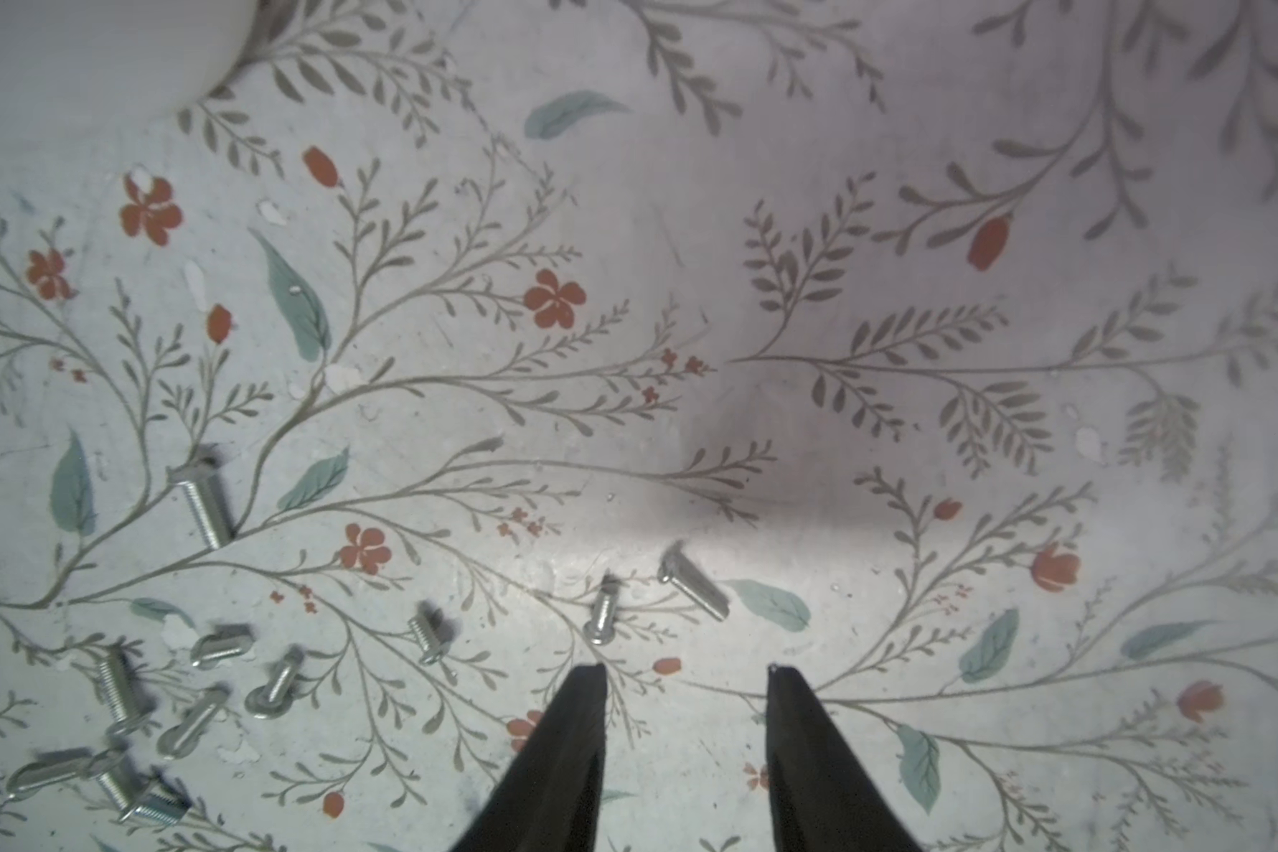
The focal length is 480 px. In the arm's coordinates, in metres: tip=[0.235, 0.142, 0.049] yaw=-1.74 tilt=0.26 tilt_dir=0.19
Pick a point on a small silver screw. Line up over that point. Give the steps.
Small silver screw: pixel (194, 476)
Going straight down, the gripper lands at: (698, 590)
Error right in the picture ≈ -0.136 m
Error up in the picture ≈ 0.028 m
Picture right, in the arm's axes = (cos(yaw), sin(yaw)) = (cos(-1.74), sin(-1.74)) = (-0.168, -0.986)
Picture up, in the arm's axes = (-sin(yaw), cos(yaw)) = (0.986, -0.168)
Move = error right * picture right + error up * picture up = -0.136 * (-0.168, -0.986) + 0.028 * (0.986, -0.168) = (0.050, 0.129) m
Target = tip + move = (0.235, 0.142) + (0.050, 0.129) = (0.285, 0.271) m
Distance to move = sqrt(0.050^2 + 0.129^2) = 0.138 m
Lined up before moving (within 0.02 m)? 0.138 >= 0.02, so no
